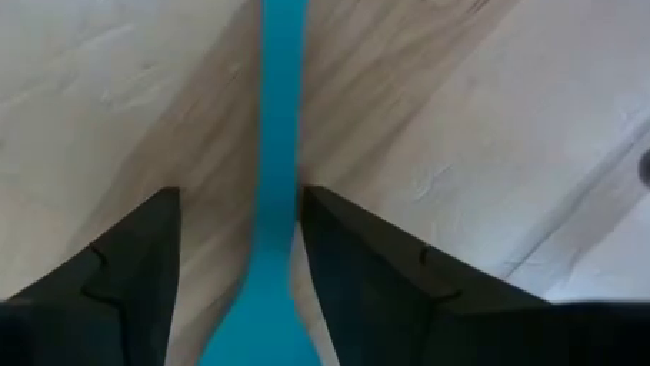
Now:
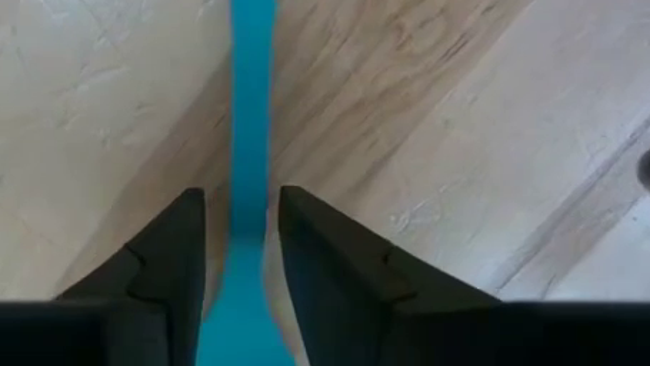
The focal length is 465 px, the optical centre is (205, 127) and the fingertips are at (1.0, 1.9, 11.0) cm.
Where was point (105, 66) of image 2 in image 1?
[108, 24]
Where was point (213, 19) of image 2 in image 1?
out of view
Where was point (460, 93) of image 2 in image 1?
[487, 49]
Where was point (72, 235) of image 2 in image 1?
[75, 206]
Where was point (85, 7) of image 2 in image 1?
out of view
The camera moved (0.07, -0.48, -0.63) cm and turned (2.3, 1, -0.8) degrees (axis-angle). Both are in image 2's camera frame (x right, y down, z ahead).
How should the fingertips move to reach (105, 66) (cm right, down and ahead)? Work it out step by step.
Match in image 1: (108, 24)
Lens distortion: small
With the camera's turn undone = (108, 24) rotated by (-2.3, -1, 0.8) degrees = (102, 42)
Shift in y = 42 - 66 = -24 px
Pixels from centre = 42 - 127 = -85 px
Depth = (focal length * move down - pixels from centre * move ahead) / shift = (465 * (-0.48) - (-85) * (-0.63)) / (-24) = (-223.2 - 53.55) / (-24) = -276.75 / (-24) = 11.5 cm
Right of the camera = (x - centre x) * depth / focal length = (105 - 205) * 11.5 / 465 = -2.5 cm
Down from the camera = (y - centre y) * depth / focal length = (66 - 127) * 11.5 / 465 = -1.5 cm
Offset = (right, down, depth) - fingertips = (-2.5, -1.5, 11.5) - (1.0, 1.9, 11.0) = (-3.5, -3.4, 0.5) cm
Would the fingertips close on that exact spot? no
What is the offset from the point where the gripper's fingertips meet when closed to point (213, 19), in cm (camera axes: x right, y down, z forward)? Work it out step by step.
Match in image 1: out of view, so can't triangulate
Depth by eye ≈ 11.0 cm
Right of the camera = (x - centre x) * depth / focal length = (213 - 205) * 11.0 / 465 = 0.2 cm
Down from the camera = (y - centre y) * depth / focal length = (19 - 127) * 11.0 / 465 = -2.6 cm
Offset = (right, down, depth) - fingertips = (0.2, -2.6, 11.0) - (1.0, 1.9, 11.0) = (-0.8, -4.5, 0.0) cm
Would the fingertips close on that exact spot? no
